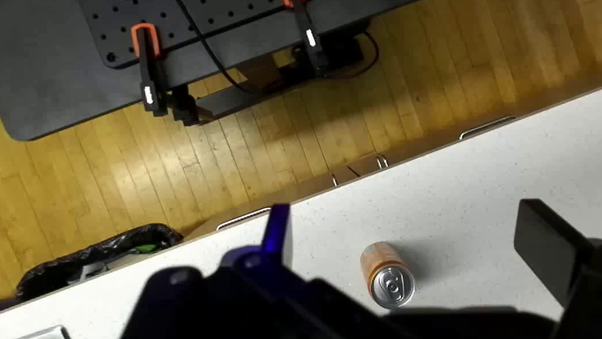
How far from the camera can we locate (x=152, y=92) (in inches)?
18.82

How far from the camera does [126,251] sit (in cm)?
99.3

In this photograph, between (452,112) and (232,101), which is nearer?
(232,101)

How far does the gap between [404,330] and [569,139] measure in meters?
0.606

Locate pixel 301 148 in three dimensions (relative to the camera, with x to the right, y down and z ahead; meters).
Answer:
(0.001, -0.072, 1.430)

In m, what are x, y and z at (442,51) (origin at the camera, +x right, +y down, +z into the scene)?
(0.476, -0.395, 1.394)

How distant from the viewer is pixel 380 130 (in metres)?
1.416

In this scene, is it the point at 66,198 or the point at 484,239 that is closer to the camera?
the point at 484,239

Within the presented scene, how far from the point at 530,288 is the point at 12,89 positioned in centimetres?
72.8

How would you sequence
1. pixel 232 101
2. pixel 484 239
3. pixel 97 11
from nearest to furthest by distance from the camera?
pixel 97 11, pixel 484 239, pixel 232 101

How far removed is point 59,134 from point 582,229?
1.503 m

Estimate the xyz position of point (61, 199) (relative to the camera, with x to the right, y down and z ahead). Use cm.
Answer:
(-80.1, 10.1, 145.6)

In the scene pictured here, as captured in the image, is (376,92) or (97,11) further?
(376,92)

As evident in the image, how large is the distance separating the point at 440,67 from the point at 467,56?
0.100 metres

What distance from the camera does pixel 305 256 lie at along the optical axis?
0.584 metres

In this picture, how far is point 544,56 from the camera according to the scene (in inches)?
54.39

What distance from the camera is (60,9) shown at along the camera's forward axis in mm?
523

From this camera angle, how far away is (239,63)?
1.730 feet

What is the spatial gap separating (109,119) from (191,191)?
1.185ft

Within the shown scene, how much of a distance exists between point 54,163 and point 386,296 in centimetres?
135.3

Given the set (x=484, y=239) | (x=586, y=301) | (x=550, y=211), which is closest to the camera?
(x=586, y=301)

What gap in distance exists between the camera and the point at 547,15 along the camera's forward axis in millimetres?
1373

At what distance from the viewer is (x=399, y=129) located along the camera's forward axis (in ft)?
4.636
